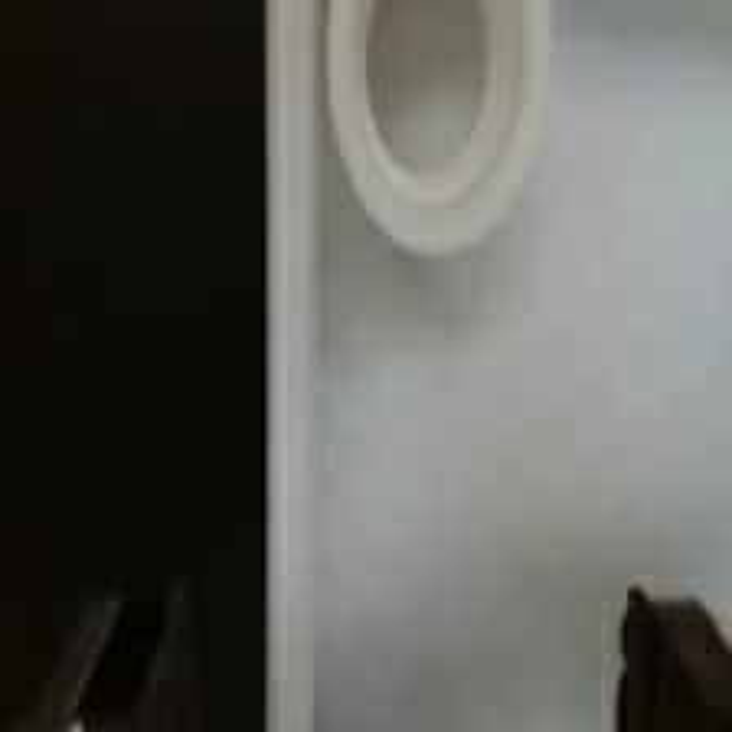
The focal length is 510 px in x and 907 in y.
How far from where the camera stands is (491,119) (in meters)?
0.088

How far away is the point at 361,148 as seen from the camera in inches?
3.20

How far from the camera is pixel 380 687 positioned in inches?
4.77

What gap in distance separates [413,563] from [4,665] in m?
0.098

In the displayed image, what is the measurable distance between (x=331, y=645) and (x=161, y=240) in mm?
63

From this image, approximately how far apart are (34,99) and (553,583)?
0.125 meters

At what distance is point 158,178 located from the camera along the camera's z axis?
107mm

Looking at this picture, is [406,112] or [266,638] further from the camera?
[266,638]

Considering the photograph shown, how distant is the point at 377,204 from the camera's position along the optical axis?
82 millimetres

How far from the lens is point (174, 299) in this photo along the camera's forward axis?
0.364 ft

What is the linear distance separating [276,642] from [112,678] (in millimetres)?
55

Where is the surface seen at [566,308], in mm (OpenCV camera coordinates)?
(41, -6, 109)

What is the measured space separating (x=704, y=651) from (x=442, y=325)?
5.6cm

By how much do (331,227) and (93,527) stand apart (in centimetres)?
6.7

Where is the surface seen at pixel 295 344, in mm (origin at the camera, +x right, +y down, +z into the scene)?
(-16, -2, 110)

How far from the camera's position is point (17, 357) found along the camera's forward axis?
11.2 centimetres

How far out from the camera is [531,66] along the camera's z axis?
0.078m

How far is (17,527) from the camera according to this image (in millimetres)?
118

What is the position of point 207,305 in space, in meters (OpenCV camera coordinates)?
(-0.035, -0.007, 0.111)
